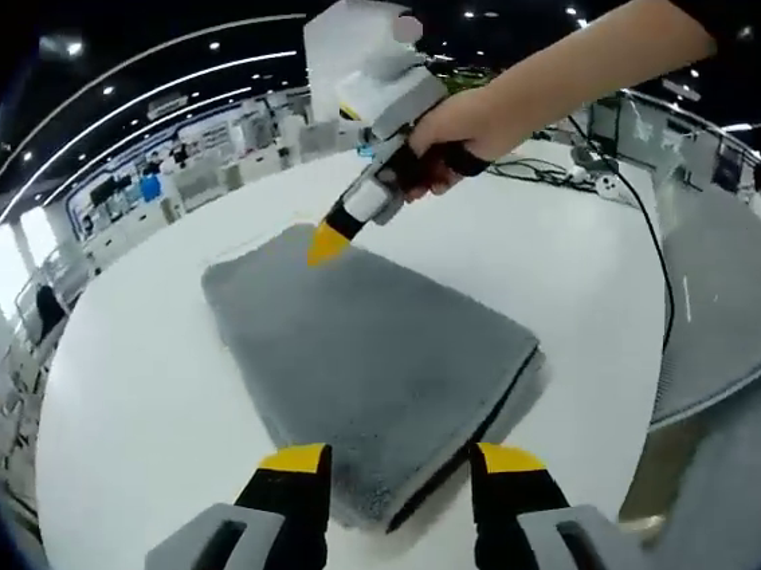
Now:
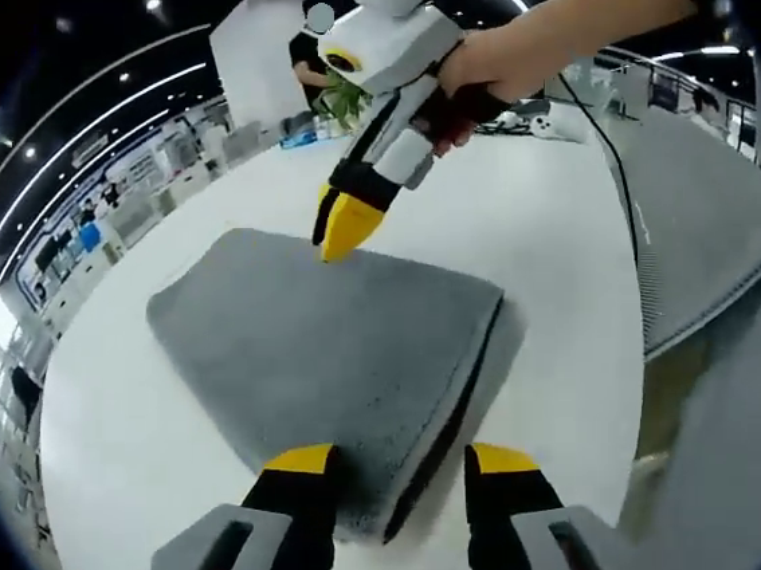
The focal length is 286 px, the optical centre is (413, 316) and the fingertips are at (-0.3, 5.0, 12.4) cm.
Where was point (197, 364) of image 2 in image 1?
[246, 338]
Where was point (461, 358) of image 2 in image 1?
[486, 393]
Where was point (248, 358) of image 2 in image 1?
[295, 345]
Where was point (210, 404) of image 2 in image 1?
[251, 378]
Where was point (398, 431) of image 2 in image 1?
[420, 443]
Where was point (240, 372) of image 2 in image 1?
[290, 358]
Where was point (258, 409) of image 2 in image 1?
[295, 392]
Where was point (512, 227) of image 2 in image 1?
[559, 282]
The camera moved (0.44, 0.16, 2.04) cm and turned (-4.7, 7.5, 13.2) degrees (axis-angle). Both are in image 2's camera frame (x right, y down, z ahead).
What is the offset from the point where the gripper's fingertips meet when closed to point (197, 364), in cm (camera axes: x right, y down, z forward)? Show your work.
Same point in image 1: (246, 338)
Lens distortion: too large to triangulate
Estimated depth ~ 17.7 cm
Right of the camera ~ -17.2 cm
Down from the camera ~ 3.8 cm
From the fingertips = (right, down, depth) - fingertips = (-17.2, 3.8, 17.7) - (-0.3, 5.0, 12.4) = (-16.9, -1.2, 5.3) cm
Would the fingertips close on that exact spot? no
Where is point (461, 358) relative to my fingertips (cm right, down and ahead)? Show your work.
Same point in image 1: (486, 393)
Lens distortion: small
With the camera's turn undone = (486, 393) rotated by (4.7, -7.5, -13.2) degrees = (459, 353)
Parallax in y = 353 - 358 = -5 px, too small to triangulate
Estimated depth ~ 15.1 cm
Right of the camera = (x - centre x) * depth / focal length = (461 - 413) * 15.1 / 286 = 2.5 cm
Down from the camera = (y - centre y) * depth / focal length = (358 - 316) * 15.1 / 286 = 2.2 cm
From the fingertips = (right, down, depth) - fingertips = (2.5, 2.2, 15.1) - (-0.3, 5.0, 12.4) = (2.8, -2.8, 2.7) cm
Would the fingertips close on that exact spot? no
